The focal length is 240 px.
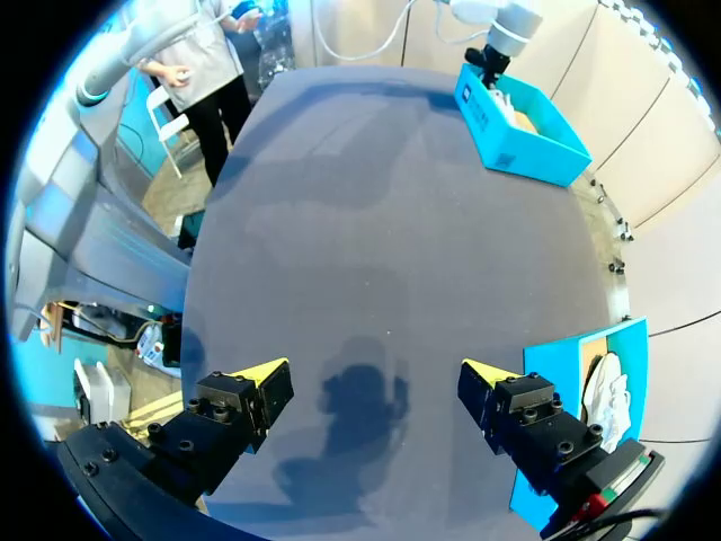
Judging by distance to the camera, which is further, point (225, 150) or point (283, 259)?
point (225, 150)

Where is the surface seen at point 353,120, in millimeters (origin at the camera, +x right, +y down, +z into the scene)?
(-59, -406, 514)

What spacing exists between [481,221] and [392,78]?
625 mm

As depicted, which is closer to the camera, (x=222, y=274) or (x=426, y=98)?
(x=222, y=274)

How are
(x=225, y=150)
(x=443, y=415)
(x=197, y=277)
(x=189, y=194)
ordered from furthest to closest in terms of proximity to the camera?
(x=189, y=194), (x=225, y=150), (x=197, y=277), (x=443, y=415)

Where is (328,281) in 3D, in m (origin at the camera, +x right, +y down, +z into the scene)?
(-0.078, 0.006, 0.384)

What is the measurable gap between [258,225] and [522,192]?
1.938 feet

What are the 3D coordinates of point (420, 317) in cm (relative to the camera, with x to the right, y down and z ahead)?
(7.1, 6.4, 37.2)

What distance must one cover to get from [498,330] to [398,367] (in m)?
0.19

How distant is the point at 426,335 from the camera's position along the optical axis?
363 mm

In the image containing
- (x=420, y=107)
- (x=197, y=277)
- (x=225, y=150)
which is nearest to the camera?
(x=197, y=277)

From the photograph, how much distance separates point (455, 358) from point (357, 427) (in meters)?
0.19

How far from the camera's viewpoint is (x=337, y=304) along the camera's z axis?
0.37m

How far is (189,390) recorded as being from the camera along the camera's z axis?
30.5 cm

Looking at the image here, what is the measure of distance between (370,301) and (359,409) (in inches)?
6.83

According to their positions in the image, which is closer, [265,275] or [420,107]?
[265,275]

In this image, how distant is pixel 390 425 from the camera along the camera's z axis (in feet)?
1.04

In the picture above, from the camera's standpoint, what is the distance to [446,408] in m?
0.33

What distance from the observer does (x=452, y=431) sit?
12.39 inches

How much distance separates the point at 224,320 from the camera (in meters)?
0.35

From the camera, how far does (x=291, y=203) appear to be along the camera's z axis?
0.43m

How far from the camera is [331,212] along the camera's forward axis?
423 mm

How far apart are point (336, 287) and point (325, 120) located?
454mm
